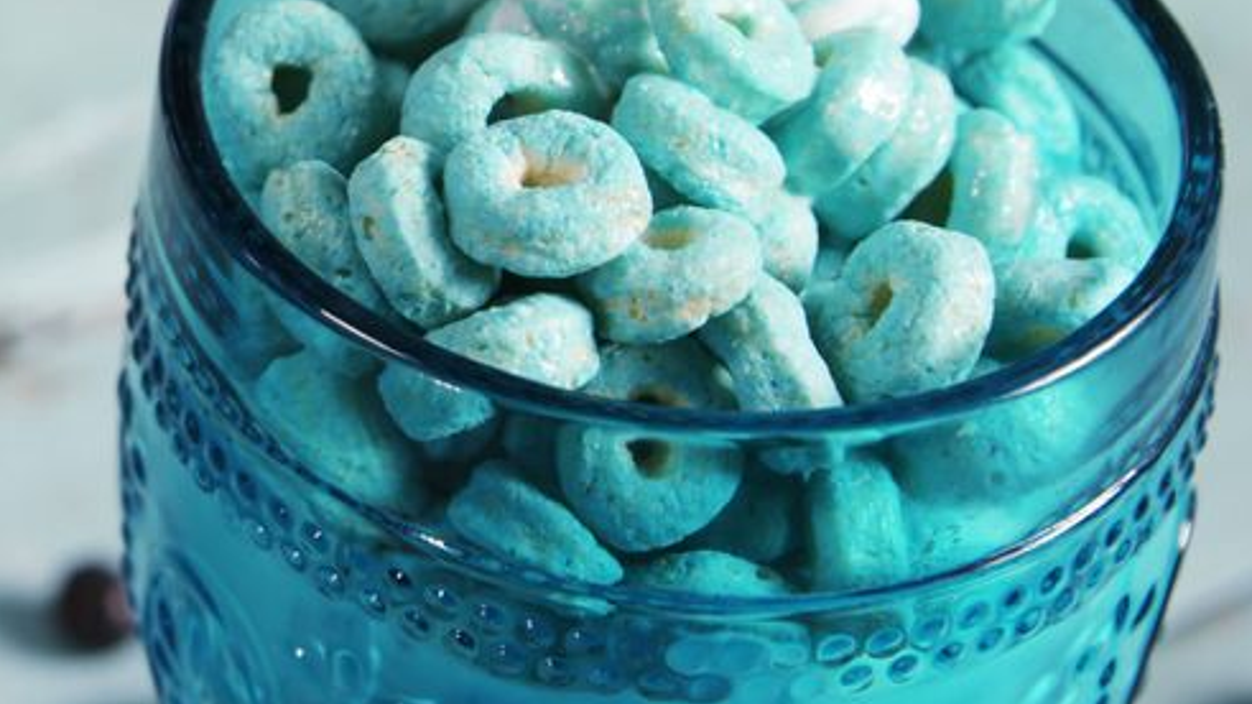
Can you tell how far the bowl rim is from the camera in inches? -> 12.0
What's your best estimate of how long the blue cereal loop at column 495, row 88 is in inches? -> 0.6
